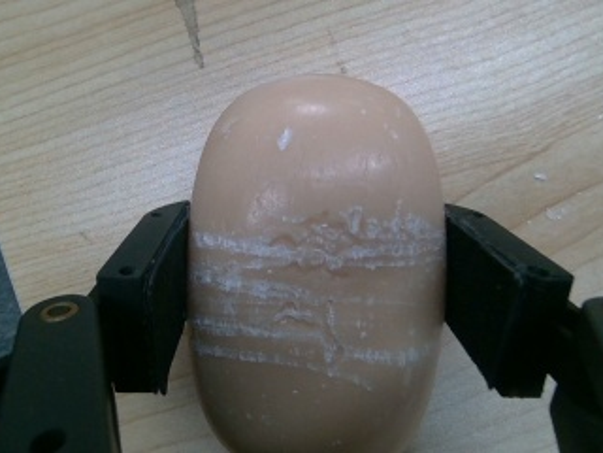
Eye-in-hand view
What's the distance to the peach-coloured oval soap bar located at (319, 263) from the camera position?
7.2 cm
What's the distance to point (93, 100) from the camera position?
10.9 cm
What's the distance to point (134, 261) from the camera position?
6.8 cm
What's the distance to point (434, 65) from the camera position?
10.9 cm
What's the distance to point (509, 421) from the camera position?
11.0 cm
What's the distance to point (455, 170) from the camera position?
11.0 cm
